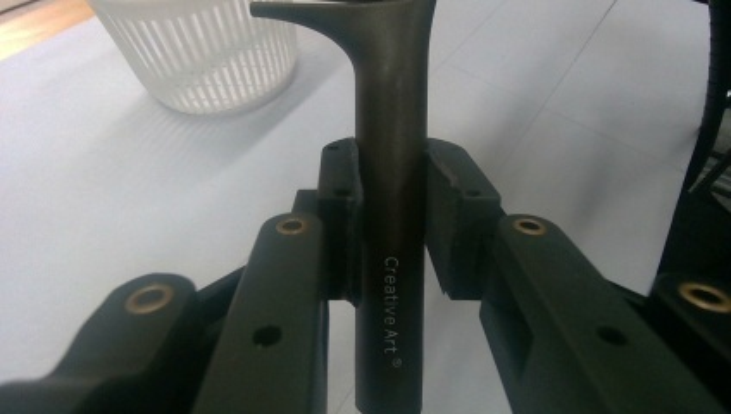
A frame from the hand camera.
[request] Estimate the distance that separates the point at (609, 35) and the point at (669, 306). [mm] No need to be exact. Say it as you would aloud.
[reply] Three hundred ninety-three millimetres
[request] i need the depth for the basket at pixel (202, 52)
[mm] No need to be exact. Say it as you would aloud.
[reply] Two hundred thirty-four millimetres
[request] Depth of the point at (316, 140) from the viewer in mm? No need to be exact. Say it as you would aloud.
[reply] Two hundred seventy-three millimetres
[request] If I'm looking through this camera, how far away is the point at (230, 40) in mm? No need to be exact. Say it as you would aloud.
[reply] Two hundred thirty-nine millimetres
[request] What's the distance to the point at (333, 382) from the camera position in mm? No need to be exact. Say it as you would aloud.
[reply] One hundred eighty-six millimetres
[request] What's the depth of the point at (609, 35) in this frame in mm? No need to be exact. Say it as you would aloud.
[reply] Three hundred fifty-eight millimetres
